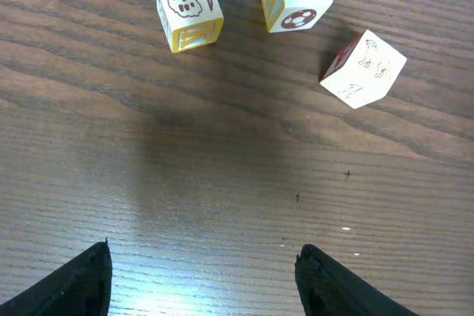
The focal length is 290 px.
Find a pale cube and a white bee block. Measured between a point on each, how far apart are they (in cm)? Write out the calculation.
Pale cube: pixel (291, 14), depth ≈ 16.9 cm
White bee block: pixel (367, 65), depth ≈ 16.2 cm
Difference across the image ≈ 5.3 cm
Depth difference = 16.9 − 16.2 = 0.7 cm
Total distance = √(difference across the image² + depth difference²) = √(5.3² + 0.7²) = 5.3 cm
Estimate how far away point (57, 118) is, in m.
0.169
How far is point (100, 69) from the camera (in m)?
0.174
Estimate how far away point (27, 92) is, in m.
0.168
